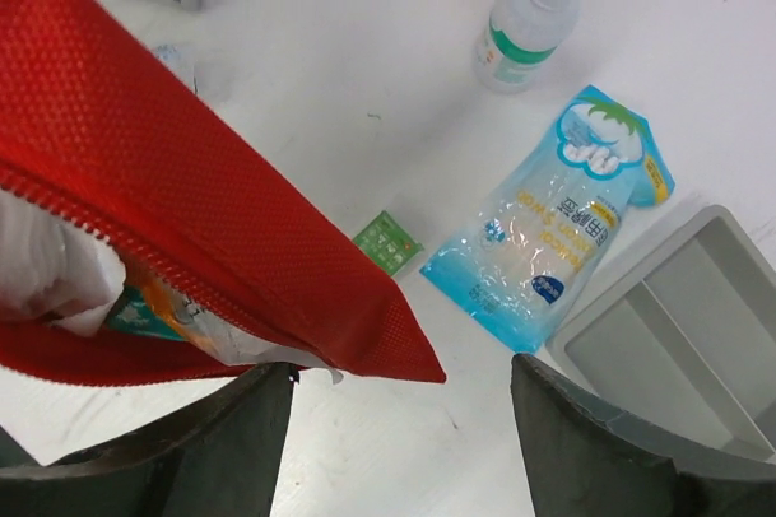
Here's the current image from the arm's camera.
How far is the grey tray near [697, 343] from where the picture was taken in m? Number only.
0.339
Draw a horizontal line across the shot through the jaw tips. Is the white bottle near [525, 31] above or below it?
Above
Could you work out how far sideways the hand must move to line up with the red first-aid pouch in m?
left: 0.039
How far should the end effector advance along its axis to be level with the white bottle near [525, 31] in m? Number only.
0.202
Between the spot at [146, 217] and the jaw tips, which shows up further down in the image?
The jaw tips
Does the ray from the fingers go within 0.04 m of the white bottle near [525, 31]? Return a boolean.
False
